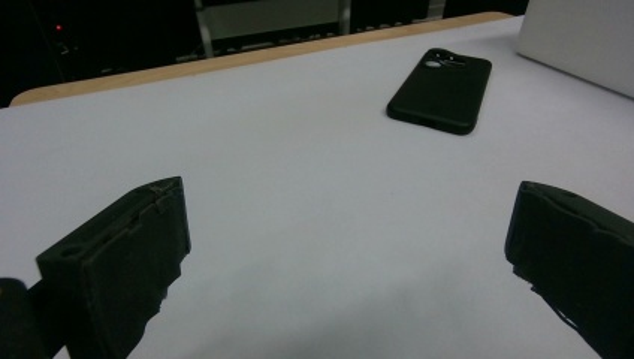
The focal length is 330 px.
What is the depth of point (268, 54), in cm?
47.3
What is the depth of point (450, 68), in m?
0.355
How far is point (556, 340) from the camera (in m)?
0.149
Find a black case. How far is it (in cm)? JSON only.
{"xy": [440, 90], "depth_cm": 31.6}
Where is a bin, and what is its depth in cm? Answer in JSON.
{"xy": [583, 36], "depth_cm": 33.7}
